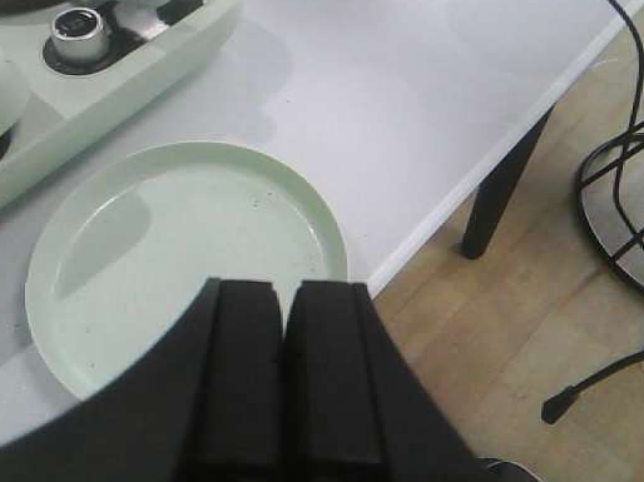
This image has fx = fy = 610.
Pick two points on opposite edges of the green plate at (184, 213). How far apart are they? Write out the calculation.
True span ≈ 18.1 cm
Edge pixels: (27, 308), (316, 193)
Span in pixels = √((316 − 27)² + (308 − 193)²) = 311 px
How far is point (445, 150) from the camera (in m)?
0.443
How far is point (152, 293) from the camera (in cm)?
36.5
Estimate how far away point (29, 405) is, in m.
0.330
